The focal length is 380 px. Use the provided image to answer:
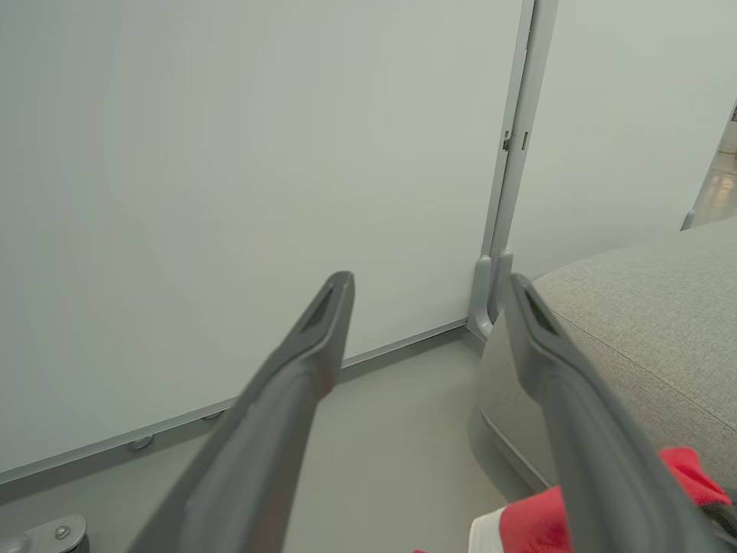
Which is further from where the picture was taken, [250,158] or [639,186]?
[639,186]

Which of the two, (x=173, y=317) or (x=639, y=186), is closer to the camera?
(x=173, y=317)

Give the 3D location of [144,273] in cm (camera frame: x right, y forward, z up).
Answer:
(-27.7, 50.1, 0.4)

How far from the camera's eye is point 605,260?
533 millimetres

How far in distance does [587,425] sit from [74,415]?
0.669 m

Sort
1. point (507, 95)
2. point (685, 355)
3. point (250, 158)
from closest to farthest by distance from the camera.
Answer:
point (685, 355), point (250, 158), point (507, 95)

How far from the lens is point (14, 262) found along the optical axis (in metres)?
0.434

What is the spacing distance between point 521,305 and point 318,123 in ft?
1.567

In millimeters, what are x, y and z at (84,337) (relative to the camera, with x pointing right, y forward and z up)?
(-352, 505, -76)

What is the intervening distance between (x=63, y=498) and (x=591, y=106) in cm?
114.9

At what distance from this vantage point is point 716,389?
0.317 m

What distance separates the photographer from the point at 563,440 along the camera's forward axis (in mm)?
68

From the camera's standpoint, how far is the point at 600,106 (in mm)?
735

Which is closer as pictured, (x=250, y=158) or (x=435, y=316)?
(x=250, y=158)

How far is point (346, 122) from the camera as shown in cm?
52.2

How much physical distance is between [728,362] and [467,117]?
0.497 meters

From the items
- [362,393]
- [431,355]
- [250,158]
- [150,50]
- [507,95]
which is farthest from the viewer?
[431,355]

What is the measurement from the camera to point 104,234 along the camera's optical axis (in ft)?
1.511

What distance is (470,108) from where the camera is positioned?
60.2 centimetres

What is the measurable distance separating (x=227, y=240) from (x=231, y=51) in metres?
0.231

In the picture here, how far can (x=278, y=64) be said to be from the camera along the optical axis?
0.450 meters

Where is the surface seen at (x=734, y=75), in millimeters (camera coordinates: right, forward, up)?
(1081, 920, 598)

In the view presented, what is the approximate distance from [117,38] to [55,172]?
151 millimetres
